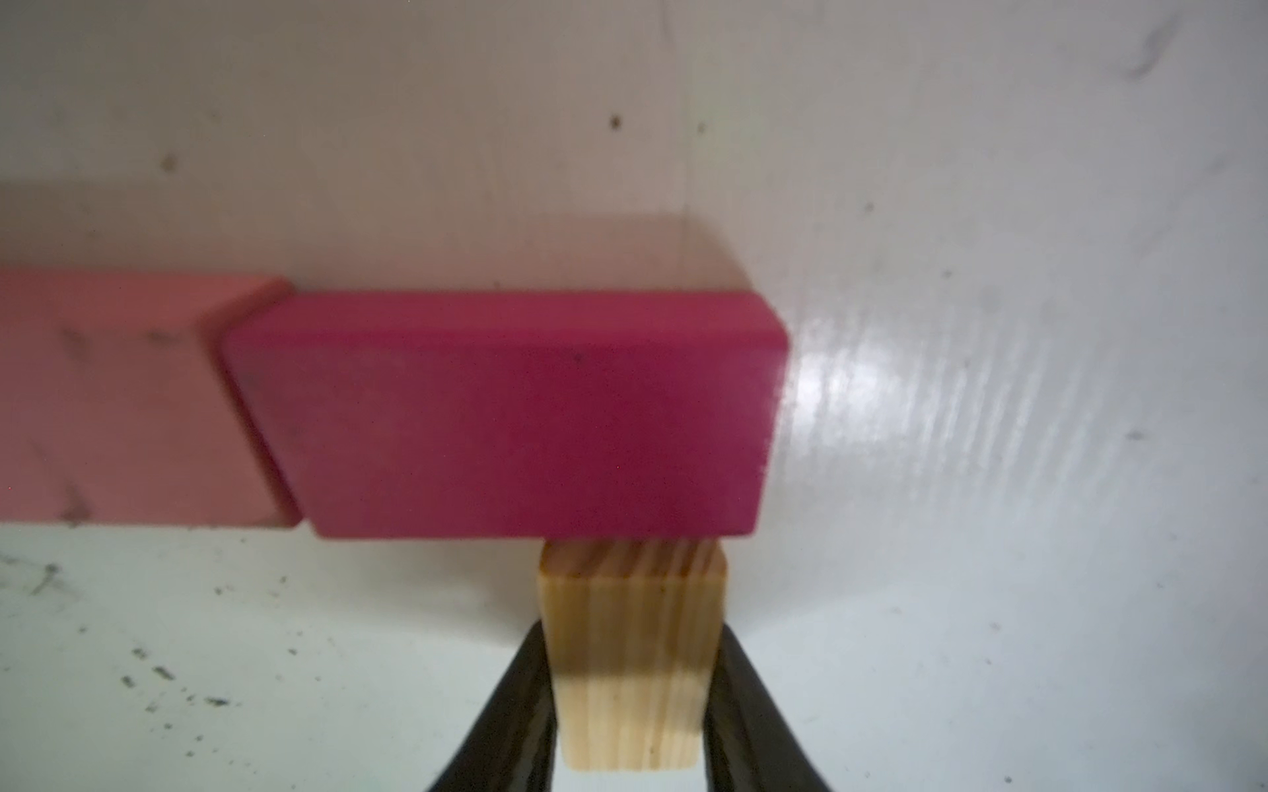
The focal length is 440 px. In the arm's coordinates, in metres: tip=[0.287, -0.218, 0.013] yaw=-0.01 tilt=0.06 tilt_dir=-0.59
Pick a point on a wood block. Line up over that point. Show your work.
Wood block: pixel (631, 598)
Spot straight below the gripper: (632, 645)
Error right in the image ≈ 0.000 m
Error up in the image ≈ 0.032 m
Image right, in the arm's axes = (cos(yaw), sin(yaw)) = (cos(-0.01), sin(-0.01)) = (1.000, -0.010)
Image up, in the arm's axes = (-sin(yaw), cos(yaw)) = (0.010, 1.000)
Move = error right × image right + error up × image up = 0.000 × (1.000, -0.010) + 0.032 × (0.010, 1.000) = (0.000, 0.032) m
Goal = tip + move = (0.287, -0.218) + (0.000, 0.032) = (0.287, -0.186) m
Length of the move = √(0.000² + 0.032²) = 0.032 m
Already lined up (within 0.02 m)? 0.032 ≥ 0.02, so no
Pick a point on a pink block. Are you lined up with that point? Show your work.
Pink block: pixel (557, 416)
Spot straight below the gripper: (632, 645)
Error right in the image ≈ -0.010 m
Error up in the image ≈ 0.064 m
Image right, in the arm's axes = (cos(yaw), sin(yaw)) = (cos(-0.01), sin(-0.01)) = (1.000, -0.010)
Image up, in the arm's axes = (-sin(yaw), cos(yaw)) = (0.010, 1.000)
Move = error right × image right + error up × image up = -0.010 × (1.000, -0.010) + 0.064 × (0.010, 1.000) = (-0.009, 0.064) m
Goal = tip + move = (0.287, -0.218) + (-0.009, 0.064) = (0.278, -0.154) m
Length of the move = √((-0.009)² + 0.064²) = 0.065 m
Lined up (within 0.02 m)? 0.065 ≥ 0.02, so no
